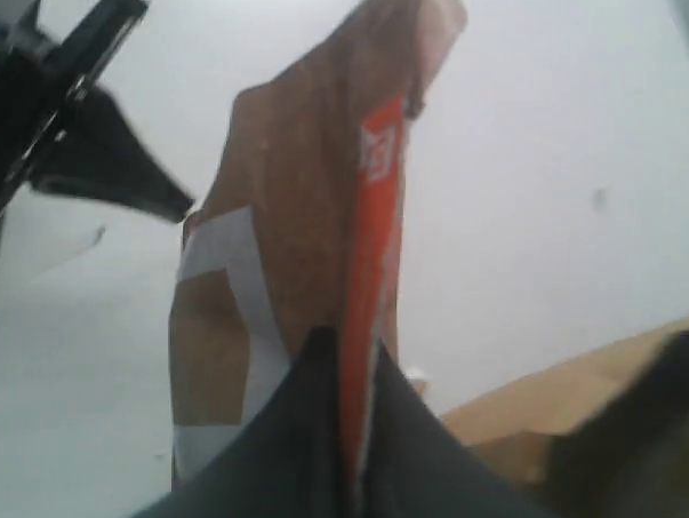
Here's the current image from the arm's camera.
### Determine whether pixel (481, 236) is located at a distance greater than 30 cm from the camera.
yes

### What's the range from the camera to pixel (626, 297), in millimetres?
Pixel (626, 297) sits about 549 mm away.

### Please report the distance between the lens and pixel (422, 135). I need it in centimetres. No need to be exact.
I'd estimate 58 cm.

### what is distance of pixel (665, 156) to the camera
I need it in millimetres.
Somewhere near 652 mm.

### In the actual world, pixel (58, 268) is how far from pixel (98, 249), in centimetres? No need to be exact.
Best guess: 3 cm.

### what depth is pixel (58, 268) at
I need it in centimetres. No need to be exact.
It's roughly 43 cm from the lens.

